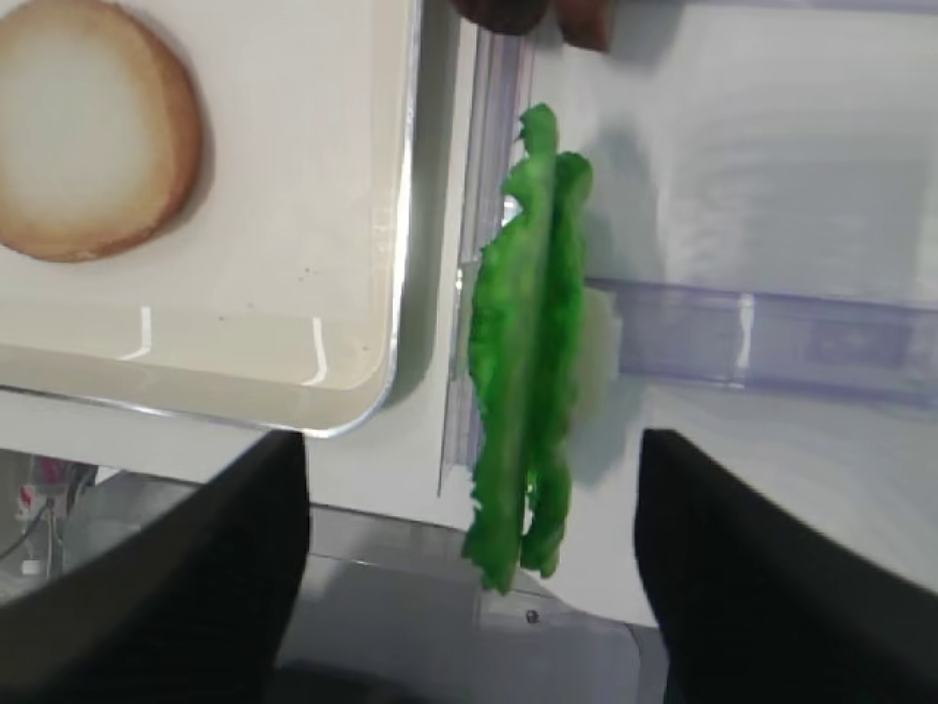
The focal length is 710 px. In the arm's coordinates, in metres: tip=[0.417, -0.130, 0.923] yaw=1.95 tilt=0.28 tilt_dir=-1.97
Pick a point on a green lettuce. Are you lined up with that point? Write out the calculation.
Green lettuce: pixel (526, 339)
Going straight down, the gripper lands at: (487, 442)
Offset right in the picture ~ 0.006 m
Offset up in the picture ~ 0.019 m
Picture right, in the arm's axes = (cos(yaw), sin(yaw)) = (cos(1.95), sin(1.95)) = (-0.370, 0.929)
Picture up, in the arm's axes = (-sin(yaw), cos(yaw)) = (-0.929, -0.370)
Move = offset right * picture right + offset up * picture up = 0.006 * (-0.370, 0.929) + 0.019 * (-0.929, -0.370) = (-0.020, -0.001) m
New position = tip + move = (0.417, -0.130) + (-0.020, -0.001) = (0.397, -0.131) m
Distance to move = sqrt((-0.020)**2 + (-0.001)**2) = 0.02002 m
Lined up (within 0.02 m)? 0.02002 >= 0.02, so no
